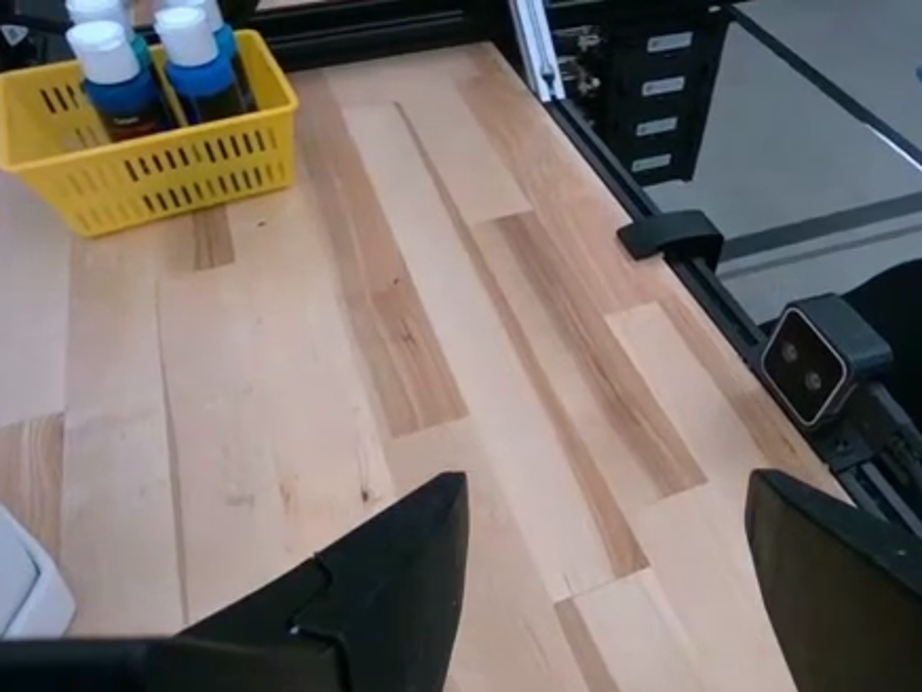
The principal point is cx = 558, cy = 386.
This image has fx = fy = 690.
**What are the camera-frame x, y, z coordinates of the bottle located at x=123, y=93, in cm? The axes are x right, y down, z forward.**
-23.4, -15.8, 36.5

